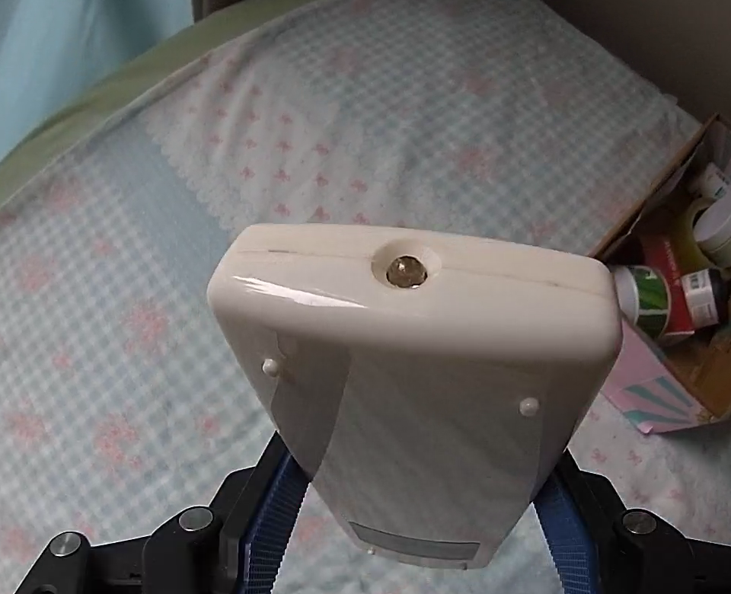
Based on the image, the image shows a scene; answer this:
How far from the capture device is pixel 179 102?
486mm

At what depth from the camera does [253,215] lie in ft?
1.444

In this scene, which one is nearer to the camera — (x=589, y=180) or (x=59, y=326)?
(x=59, y=326)

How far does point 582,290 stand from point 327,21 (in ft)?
1.999

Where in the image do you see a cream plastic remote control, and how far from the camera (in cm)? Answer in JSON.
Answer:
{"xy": [419, 379], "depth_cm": 6.4}

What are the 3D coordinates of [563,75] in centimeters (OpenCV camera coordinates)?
(25.0, -29.3, 52.5)

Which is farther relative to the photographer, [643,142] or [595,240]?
[643,142]

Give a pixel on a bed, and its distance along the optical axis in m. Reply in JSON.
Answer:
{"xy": [190, 189], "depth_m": 0.450}

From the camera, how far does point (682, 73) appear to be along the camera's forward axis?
0.626 m

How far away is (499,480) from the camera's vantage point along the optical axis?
0.278 feet

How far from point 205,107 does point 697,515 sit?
2.204 feet

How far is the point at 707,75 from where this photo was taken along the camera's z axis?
58.3 centimetres

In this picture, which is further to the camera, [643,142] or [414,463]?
[643,142]

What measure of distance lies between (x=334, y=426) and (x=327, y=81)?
0.507 m

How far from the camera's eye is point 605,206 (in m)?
0.451

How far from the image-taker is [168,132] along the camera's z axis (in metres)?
0.473

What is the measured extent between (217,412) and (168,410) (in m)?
0.045

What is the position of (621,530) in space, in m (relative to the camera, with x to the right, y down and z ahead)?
(0.042, 0.040, 0.063)

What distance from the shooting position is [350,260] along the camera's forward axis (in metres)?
0.065
